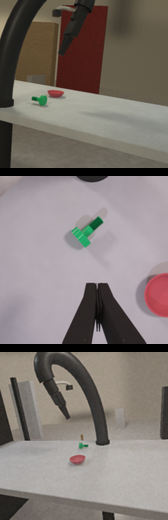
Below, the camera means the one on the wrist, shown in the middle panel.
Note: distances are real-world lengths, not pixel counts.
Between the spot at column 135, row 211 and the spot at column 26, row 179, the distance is 211 millimetres.
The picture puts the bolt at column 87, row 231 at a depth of 302 millimetres.
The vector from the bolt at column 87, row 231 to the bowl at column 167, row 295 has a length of 183 millimetres.
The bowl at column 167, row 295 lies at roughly 319 millimetres from the camera.
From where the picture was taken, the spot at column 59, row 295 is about 333 millimetres away.
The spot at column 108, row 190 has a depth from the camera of 326 millimetres.
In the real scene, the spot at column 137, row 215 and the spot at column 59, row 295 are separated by 206 millimetres, point to point.
